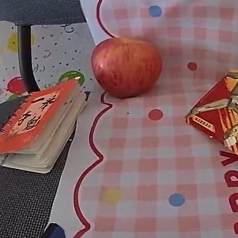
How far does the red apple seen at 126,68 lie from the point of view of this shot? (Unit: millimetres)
271 mm from the camera.
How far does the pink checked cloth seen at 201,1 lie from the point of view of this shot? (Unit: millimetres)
260 mm from the camera.
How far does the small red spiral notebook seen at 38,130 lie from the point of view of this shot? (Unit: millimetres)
221 mm from the camera.
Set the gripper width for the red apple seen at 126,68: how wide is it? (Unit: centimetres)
8.0 cm, roughly.
